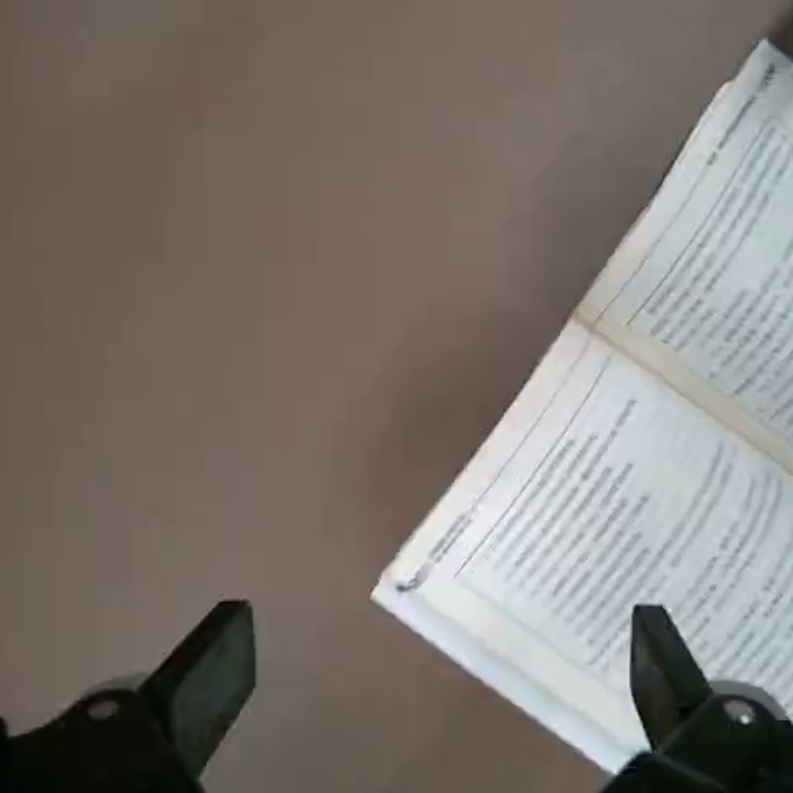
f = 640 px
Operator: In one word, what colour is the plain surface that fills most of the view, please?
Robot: Brown
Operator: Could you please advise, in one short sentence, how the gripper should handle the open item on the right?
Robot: Grip it gently and support it well so the pages don't tear or crease.
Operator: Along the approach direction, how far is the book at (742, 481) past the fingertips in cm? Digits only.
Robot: 12.9
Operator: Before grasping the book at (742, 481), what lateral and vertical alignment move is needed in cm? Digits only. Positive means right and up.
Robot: (+12.2, +0.1)
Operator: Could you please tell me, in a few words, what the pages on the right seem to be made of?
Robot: Printed white paper
